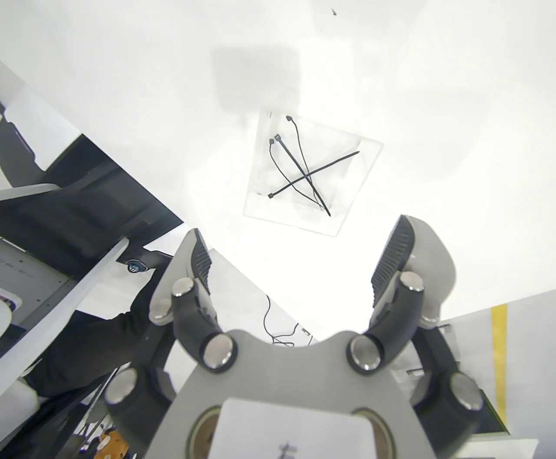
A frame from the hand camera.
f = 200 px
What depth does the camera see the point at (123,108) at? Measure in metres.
0.169 m.
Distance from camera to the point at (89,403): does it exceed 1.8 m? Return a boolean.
False
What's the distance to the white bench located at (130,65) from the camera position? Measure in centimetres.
15.4 cm.
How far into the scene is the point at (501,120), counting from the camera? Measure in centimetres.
16.9 cm.
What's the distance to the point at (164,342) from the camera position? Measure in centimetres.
7.6 cm.
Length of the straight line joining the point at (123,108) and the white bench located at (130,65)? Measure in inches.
1.4 in.
